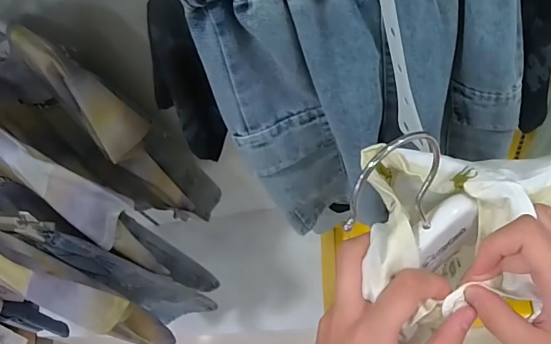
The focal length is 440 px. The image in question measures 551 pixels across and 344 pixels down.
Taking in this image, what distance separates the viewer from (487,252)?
7.97 inches

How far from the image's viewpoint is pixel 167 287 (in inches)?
28.60

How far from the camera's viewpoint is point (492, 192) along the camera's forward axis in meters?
0.218

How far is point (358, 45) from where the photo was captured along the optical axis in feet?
0.947

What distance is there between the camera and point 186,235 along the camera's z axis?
4.084 ft

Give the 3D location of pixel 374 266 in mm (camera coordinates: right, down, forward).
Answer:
(51, 49, 222)

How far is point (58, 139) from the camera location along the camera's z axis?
76.6cm

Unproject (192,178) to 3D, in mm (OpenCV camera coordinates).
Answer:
(-171, 10, 898)

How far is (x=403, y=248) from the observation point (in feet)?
0.712

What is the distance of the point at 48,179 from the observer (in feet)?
1.632

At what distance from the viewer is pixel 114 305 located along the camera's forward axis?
517 millimetres

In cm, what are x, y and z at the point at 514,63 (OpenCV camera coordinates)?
(18.8, -9.4, 31.4)

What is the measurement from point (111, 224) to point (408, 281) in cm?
48.7
